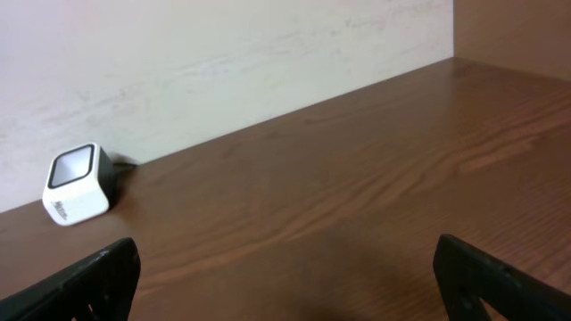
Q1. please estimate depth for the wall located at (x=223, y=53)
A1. 0.520 m

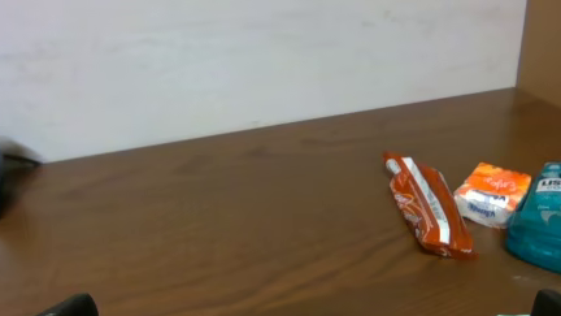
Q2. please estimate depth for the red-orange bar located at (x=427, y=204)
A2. 0.386 m

